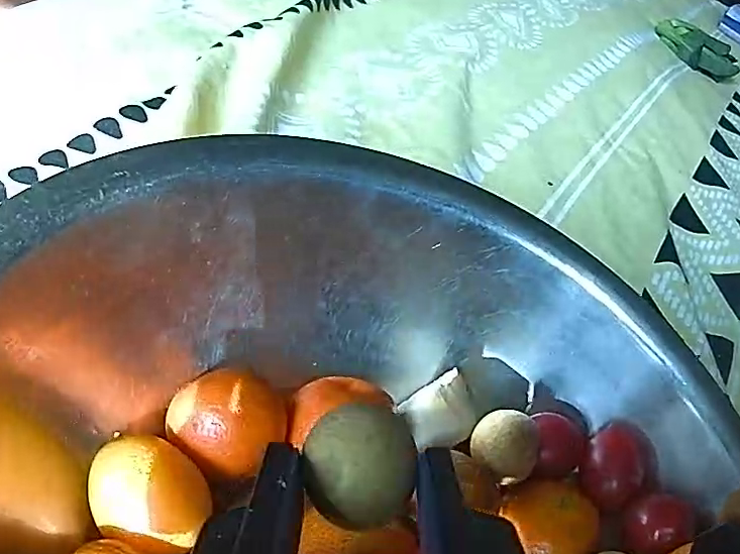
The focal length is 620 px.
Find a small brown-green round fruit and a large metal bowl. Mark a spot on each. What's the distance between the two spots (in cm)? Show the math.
Small brown-green round fruit: at (358, 456), depth ≈ 10.9 cm
Large metal bowl: at (140, 269), depth ≈ 17.1 cm
Offset in the image plane ≈ 7.4 cm
Depth offset = 17.1 - 10.9 = 6.2 cm
Straight-line distance = √(offset in the image plane² + depth offset²) = √(7.4² + 6.2²) = 9.7 cm
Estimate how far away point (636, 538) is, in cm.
18.7
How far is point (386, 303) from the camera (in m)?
0.225
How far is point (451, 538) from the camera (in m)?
0.088
